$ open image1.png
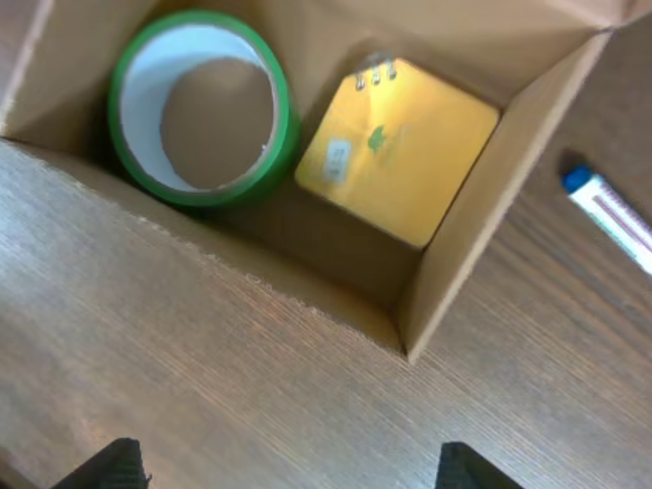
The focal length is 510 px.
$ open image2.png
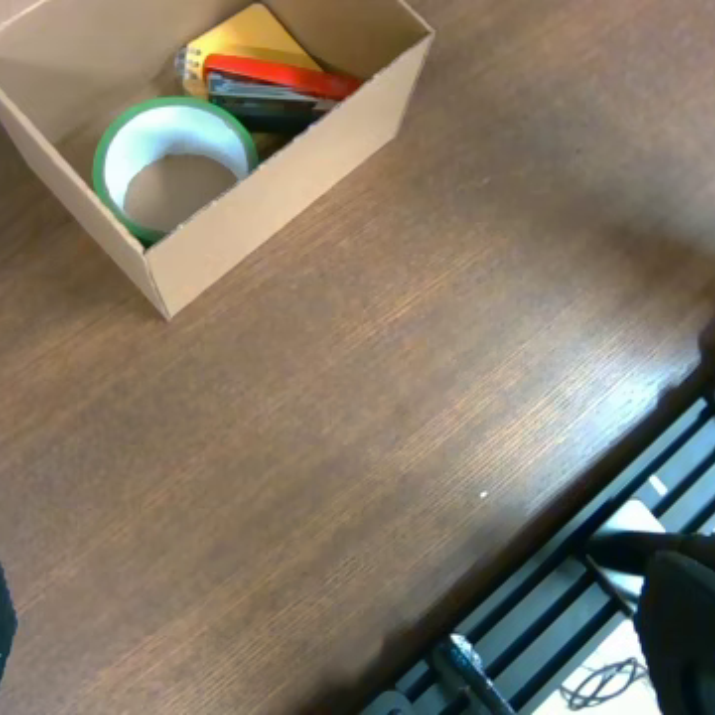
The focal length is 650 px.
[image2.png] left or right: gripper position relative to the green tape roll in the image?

Right

